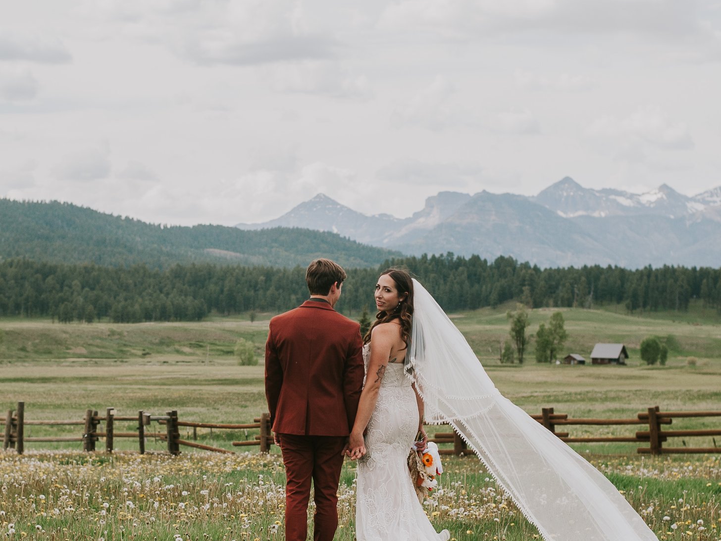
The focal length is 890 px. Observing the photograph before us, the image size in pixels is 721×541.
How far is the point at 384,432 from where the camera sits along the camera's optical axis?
8.34 meters

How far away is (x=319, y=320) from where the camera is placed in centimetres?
796

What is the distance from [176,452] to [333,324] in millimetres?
20936

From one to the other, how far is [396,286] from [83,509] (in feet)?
17.7

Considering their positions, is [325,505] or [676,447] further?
[676,447]

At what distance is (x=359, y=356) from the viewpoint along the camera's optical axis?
8.12 metres

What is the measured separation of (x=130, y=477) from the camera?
15.4 m

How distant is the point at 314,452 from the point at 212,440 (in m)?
29.9

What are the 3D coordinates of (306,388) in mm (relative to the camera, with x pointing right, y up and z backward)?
(-463, -1040, -7884)

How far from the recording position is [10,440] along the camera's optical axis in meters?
31.0

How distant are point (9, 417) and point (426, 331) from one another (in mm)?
25186

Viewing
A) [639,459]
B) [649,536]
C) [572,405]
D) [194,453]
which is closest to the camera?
[649,536]

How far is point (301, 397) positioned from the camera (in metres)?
7.88

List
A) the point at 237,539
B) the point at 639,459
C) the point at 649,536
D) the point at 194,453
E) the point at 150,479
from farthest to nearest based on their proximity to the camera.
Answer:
the point at 194,453
the point at 639,459
the point at 150,479
the point at 237,539
the point at 649,536

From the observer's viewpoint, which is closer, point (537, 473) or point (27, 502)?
point (537, 473)

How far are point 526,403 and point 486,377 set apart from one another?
52427 millimetres

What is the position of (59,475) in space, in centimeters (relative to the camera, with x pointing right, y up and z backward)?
(-531, -366, -1638)

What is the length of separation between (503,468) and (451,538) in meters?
1.39

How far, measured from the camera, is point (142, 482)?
1454cm

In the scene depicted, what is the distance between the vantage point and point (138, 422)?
32.7m

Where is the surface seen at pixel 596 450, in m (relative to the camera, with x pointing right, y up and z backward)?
(8.39, -6.40, -30.71)

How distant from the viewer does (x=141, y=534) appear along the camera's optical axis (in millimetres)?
8839

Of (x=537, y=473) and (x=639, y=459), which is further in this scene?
(x=639, y=459)
